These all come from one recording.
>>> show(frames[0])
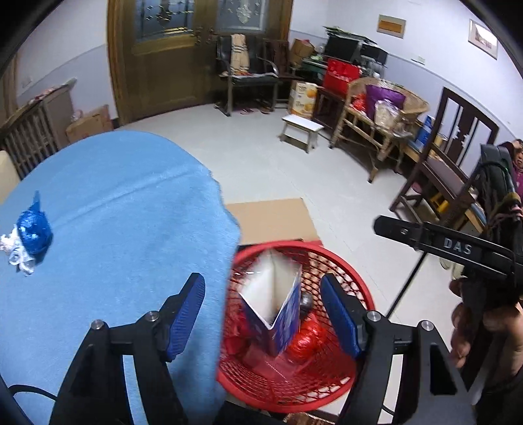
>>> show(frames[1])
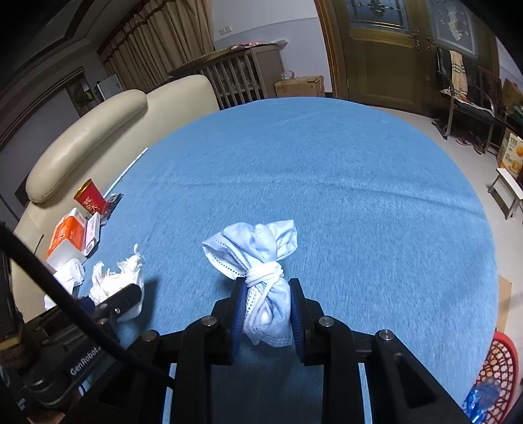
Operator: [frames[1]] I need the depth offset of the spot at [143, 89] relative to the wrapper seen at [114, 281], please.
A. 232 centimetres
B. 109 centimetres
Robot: A. 232 centimetres
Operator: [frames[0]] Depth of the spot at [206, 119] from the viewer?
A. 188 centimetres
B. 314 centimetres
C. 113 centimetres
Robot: A. 188 centimetres
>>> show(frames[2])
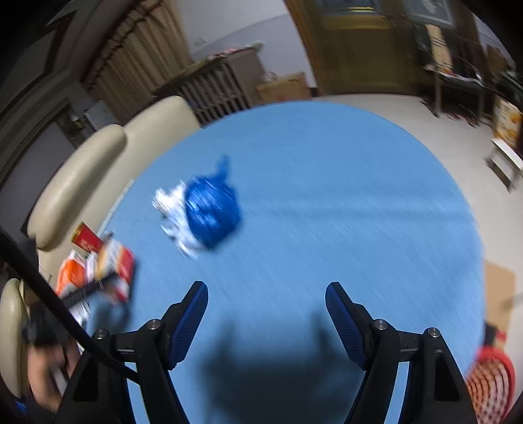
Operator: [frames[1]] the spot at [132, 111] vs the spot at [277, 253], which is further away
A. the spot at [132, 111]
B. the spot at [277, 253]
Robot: A. the spot at [132, 111]
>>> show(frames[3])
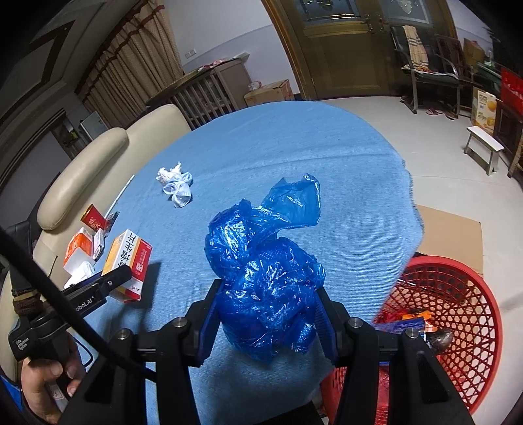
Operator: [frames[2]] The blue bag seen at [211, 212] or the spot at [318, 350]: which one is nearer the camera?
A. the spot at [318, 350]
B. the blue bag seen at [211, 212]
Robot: A. the spot at [318, 350]
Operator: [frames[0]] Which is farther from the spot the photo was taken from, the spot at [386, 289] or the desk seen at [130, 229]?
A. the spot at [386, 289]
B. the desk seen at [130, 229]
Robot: A. the spot at [386, 289]
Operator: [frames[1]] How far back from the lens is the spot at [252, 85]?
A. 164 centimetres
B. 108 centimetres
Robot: A. 164 centimetres
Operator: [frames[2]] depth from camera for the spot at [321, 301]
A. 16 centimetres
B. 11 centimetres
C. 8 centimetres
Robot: A. 16 centimetres
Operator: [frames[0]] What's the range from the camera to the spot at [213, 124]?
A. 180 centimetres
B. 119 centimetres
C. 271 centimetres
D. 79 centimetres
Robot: A. 180 centimetres
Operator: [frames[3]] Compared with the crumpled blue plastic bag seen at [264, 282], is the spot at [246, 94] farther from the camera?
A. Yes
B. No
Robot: A. Yes
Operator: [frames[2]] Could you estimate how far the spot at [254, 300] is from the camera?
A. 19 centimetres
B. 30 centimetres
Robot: A. 19 centimetres
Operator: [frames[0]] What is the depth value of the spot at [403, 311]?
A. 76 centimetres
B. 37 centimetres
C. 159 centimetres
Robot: A. 76 centimetres
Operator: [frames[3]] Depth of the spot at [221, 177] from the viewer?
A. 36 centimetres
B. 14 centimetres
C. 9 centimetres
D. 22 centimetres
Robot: A. 36 centimetres
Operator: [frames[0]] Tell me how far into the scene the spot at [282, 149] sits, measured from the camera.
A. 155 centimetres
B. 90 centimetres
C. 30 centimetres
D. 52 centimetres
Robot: A. 155 centimetres
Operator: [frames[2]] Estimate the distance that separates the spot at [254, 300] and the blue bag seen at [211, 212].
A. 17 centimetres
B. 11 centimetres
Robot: B. 11 centimetres
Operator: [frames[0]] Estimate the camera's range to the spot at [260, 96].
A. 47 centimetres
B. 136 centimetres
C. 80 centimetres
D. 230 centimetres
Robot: D. 230 centimetres
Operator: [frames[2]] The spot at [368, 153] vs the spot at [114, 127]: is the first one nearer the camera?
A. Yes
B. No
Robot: A. Yes
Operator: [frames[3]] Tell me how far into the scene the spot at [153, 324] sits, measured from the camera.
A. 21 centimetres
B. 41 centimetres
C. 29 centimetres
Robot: A. 21 centimetres
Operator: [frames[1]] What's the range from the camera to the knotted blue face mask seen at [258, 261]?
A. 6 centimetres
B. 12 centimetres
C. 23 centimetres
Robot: B. 12 centimetres
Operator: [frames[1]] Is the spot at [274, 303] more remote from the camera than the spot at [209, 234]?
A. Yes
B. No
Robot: B. No
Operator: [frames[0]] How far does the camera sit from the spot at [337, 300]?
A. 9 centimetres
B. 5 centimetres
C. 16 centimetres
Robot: A. 9 centimetres
